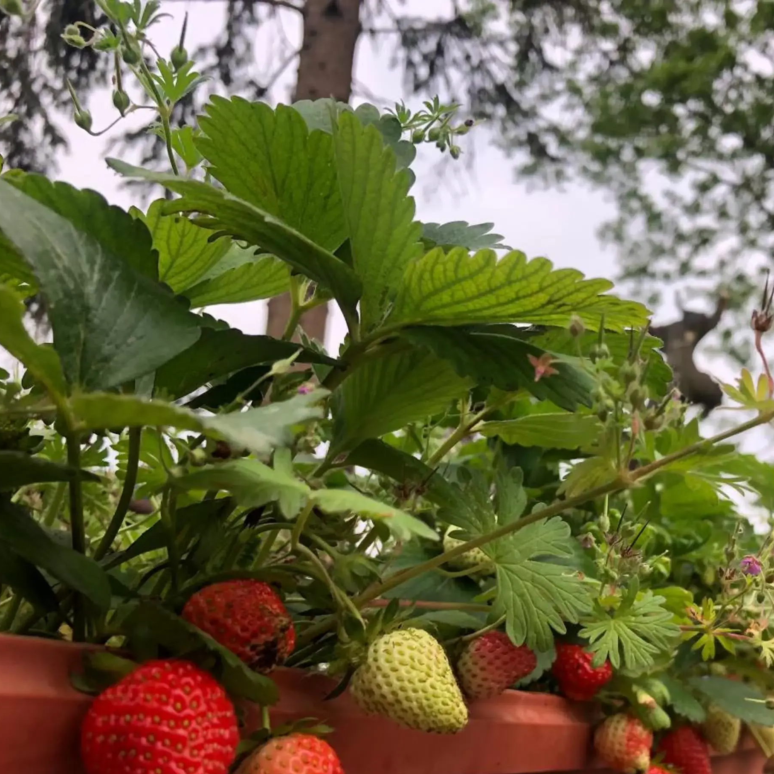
As far as I can tell, the ripe red strawberry at (x=161, y=746) is 266 millimeters from the camera.
